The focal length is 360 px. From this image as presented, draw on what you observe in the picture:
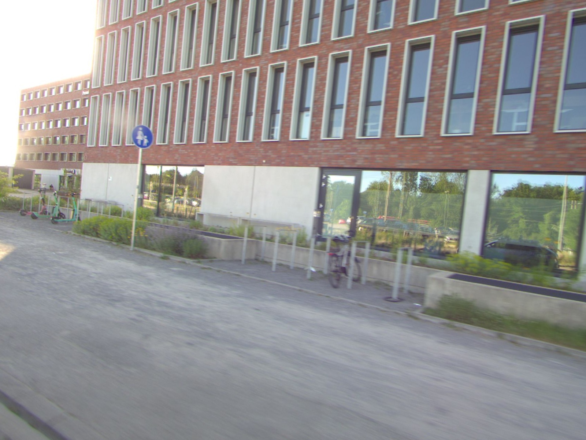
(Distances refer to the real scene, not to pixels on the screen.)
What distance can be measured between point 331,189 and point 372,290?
5819 mm

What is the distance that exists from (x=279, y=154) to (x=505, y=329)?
10.1m

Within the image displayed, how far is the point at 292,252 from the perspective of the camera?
1001 centimetres

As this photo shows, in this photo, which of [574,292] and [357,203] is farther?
[357,203]

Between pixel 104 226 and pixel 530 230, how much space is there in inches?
478

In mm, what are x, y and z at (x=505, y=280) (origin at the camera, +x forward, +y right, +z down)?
(7571, 4380, 1205)

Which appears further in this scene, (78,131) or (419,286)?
(78,131)

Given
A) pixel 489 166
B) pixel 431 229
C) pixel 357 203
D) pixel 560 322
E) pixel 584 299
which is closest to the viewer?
pixel 560 322

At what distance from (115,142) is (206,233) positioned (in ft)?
43.5

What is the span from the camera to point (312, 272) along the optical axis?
8.98 metres

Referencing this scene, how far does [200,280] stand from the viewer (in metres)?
6.87

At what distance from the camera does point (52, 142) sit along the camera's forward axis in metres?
67.6

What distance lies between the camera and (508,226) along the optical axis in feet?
33.2

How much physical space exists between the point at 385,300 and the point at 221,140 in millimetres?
11468

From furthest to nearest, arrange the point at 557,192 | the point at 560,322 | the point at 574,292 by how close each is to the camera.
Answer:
the point at 557,192 > the point at 574,292 > the point at 560,322

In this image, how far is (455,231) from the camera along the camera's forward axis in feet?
35.4

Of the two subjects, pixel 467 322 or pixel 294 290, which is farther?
pixel 294 290

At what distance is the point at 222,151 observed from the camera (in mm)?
15711

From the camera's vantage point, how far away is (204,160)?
16.4 metres

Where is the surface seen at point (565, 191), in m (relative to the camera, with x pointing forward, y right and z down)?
(14.48, 10.64, -1.08)

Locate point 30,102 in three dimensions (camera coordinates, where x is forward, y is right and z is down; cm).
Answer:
(7337, -5385, -2309)

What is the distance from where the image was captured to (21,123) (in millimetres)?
76034

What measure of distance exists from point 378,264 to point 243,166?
26.9 ft
